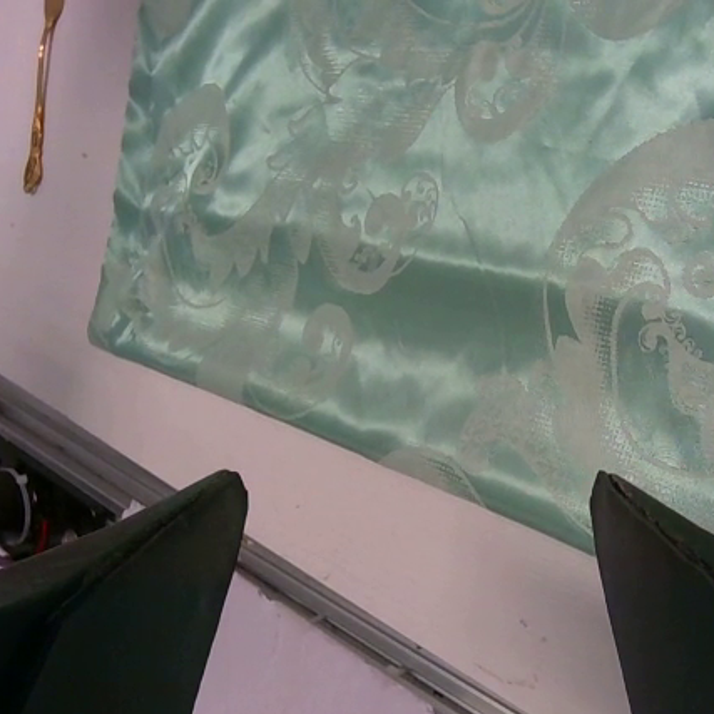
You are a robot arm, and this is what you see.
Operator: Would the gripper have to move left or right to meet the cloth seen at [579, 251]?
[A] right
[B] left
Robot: A
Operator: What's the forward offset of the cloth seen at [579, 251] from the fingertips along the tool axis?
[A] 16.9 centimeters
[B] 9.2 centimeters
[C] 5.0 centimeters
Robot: A
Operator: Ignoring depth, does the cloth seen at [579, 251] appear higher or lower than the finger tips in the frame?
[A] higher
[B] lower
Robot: A
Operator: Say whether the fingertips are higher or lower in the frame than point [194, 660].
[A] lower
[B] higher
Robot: B
